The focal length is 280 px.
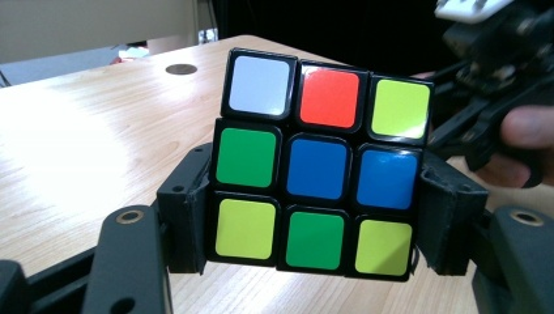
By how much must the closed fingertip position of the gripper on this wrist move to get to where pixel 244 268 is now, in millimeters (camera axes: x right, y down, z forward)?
(-31, 67, 75)

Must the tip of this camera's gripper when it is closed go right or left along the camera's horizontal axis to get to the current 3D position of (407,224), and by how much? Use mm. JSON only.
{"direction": "right", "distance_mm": 28}

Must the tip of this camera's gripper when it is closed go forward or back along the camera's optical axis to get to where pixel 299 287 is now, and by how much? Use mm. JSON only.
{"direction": "forward", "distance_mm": 68}

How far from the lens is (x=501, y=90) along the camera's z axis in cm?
18.0

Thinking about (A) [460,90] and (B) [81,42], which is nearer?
(A) [460,90]

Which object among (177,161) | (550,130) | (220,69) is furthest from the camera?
(220,69)

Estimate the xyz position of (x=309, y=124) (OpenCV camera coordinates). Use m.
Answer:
(0.009, -0.009, 0.082)

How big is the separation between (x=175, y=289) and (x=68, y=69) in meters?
1.80

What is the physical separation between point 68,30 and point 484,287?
1.71 m

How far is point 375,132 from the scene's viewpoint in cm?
8.1

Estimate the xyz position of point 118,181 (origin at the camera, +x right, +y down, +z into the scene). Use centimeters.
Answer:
(-13.6, 2.1, 24.3)

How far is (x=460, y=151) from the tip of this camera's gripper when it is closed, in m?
0.13

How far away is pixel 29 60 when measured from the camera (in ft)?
4.33

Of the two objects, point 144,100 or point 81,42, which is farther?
point 81,42

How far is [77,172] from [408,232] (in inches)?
10.60

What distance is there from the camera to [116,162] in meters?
0.26

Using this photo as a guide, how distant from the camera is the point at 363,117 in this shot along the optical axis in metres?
0.08

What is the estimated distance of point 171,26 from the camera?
1697 mm

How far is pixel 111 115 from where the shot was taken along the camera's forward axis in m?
0.33

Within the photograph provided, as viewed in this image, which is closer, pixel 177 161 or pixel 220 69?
pixel 177 161

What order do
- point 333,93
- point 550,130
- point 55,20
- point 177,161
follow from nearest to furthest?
point 333,93 → point 550,130 → point 177,161 → point 55,20

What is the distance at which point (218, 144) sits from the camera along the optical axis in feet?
0.27

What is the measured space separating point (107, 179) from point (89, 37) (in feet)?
4.92

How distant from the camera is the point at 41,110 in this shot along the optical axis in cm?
32.1

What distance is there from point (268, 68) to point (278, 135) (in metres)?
0.02

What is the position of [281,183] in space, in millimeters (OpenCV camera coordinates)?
(1, 8, 83)
